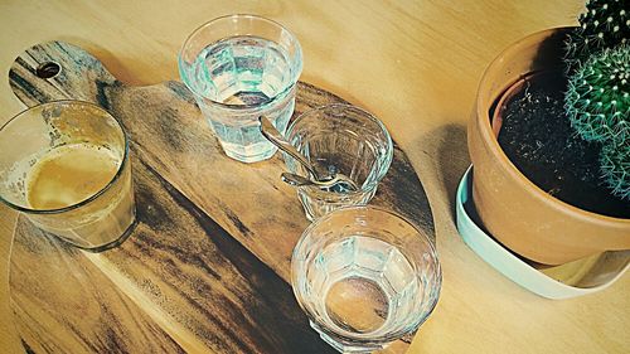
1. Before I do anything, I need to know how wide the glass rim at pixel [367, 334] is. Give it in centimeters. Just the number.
8.5
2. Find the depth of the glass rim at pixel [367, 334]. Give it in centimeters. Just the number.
54.7
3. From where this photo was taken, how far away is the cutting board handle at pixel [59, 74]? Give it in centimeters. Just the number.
64.8
